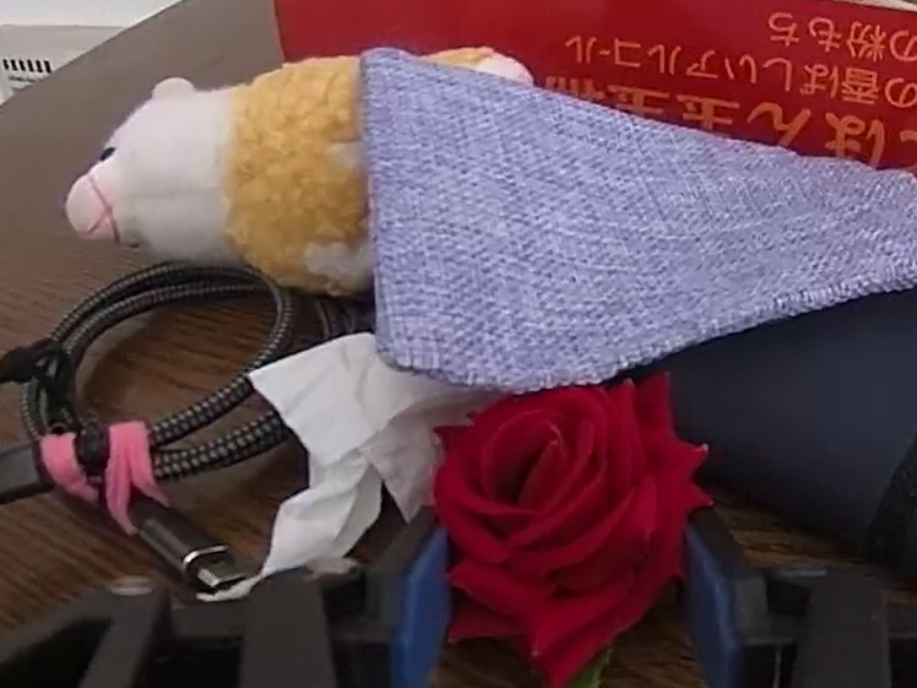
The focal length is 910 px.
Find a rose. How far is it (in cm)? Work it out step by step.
Position in the image: (566, 498)
Edge pixels: (558, 390), (592, 664)
Apparent size = √((592 - 558)² + (664 - 390)²) = 276 px
Actual size ≈ 4.9 cm
Depth = focal length · actual size / apparent size = 910 · 4.9 / 276 = 16.2 cm
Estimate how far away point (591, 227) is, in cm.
19.0
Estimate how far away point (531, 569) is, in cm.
14.7
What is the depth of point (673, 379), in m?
0.176
